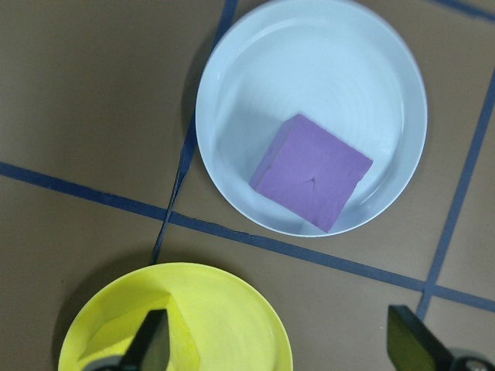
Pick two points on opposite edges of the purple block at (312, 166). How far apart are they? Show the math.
True span ≈ 5.8 cm
Opposite edges: (286, 208), (333, 134)
Span in pixels = √((333 - 286)² + (208 - 134)²) = 88 px
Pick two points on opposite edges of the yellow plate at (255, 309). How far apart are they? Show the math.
True span ≈ 16.0 cm
Opposite edges: (76, 316), (278, 316)
Span in pixels = 278 - 76 = 202 px
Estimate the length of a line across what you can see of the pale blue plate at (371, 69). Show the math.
True span ≈ 18.9 cm
Opposite edges: (196, 118), (427, 118)
Span in pixels = 427 - 196 = 231 px
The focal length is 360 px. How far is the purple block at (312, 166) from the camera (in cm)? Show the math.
Depth = focal length × true span / span in pixels = 360 × 5.8 / 88 = 23.7 cm
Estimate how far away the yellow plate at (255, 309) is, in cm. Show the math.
Depth = focal length × true span / span in pixels = 360 × 16.0 / 202 = 28.5 cm
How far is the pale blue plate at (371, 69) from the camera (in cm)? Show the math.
Depth = focal length × true span / span in pixels = 360 × 18.9 / 231 = 29.5 cm
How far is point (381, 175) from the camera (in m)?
0.30
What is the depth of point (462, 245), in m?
0.32
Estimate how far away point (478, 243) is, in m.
0.32
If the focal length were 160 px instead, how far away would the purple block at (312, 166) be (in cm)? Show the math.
Depth = focal length × true span / span in pixels = 160 × 5.8 / 88 = 10.5 cm
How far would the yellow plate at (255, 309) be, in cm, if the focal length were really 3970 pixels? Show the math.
Depth = focal length × true span / span in pixels = 3970 × 16.0 / 202 = 314.5 cm
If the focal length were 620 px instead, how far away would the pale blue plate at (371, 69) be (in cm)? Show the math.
Depth = focal length × true span / span in pixels = 620 × 18.9 / 231 = 50.7 cm
